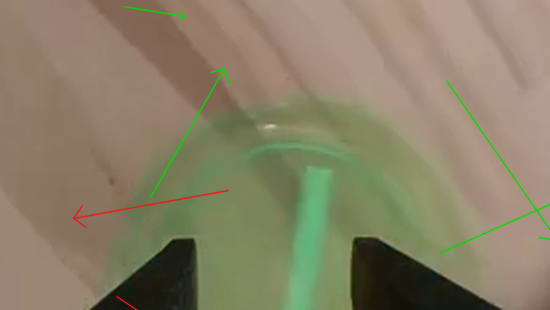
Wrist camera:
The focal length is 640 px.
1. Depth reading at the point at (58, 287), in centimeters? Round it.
24 cm.
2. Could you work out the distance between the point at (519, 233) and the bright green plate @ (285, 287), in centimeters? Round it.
12 cm.
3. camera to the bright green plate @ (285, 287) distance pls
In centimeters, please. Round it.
27 cm.
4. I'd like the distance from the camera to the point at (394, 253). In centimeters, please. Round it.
10 cm.
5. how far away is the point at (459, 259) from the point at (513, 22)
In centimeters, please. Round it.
11 cm.
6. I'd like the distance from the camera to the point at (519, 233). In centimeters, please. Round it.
31 cm.
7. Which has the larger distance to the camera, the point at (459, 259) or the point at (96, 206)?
The point at (459, 259).
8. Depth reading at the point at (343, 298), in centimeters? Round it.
27 cm.
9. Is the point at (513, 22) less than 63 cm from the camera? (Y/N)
Y.
